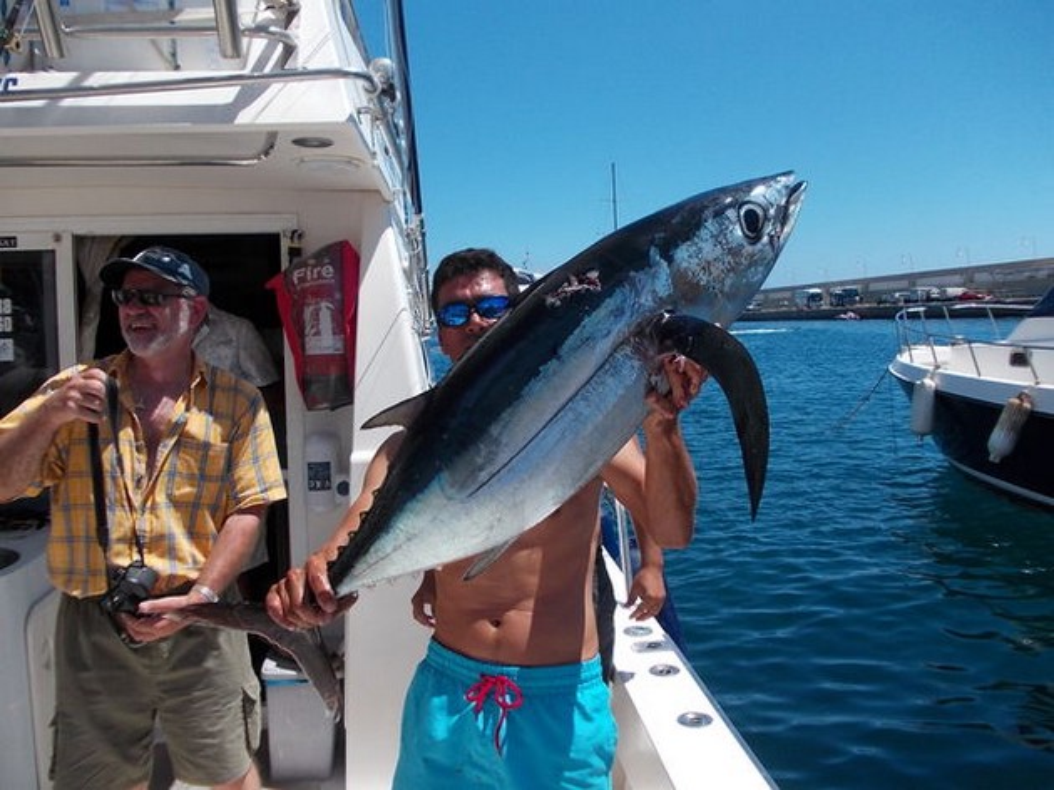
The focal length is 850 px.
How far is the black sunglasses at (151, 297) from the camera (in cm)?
199.0
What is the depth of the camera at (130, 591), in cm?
188.0
